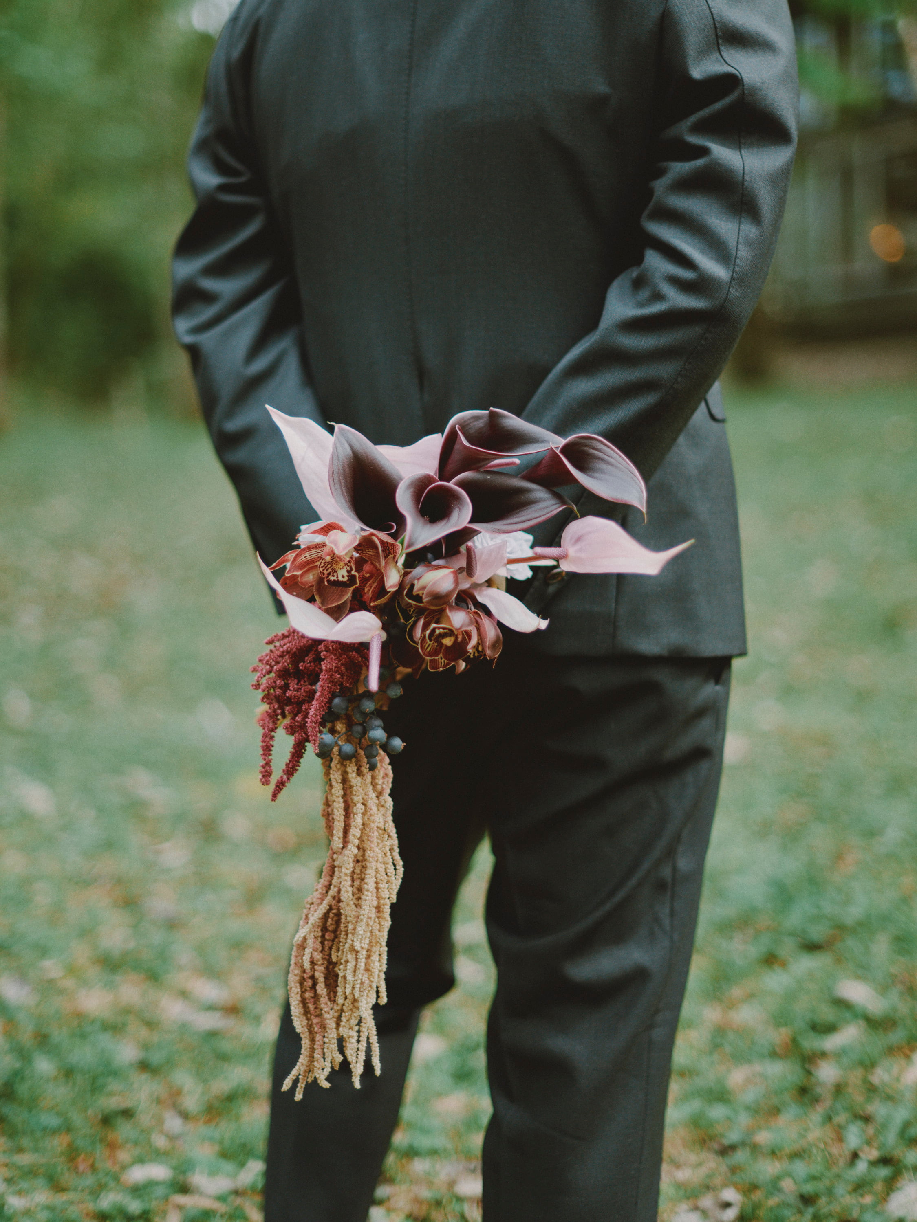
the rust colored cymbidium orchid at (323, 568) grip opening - 0.08 m
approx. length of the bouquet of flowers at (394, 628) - 0.62 m
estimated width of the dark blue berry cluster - 0.07 m
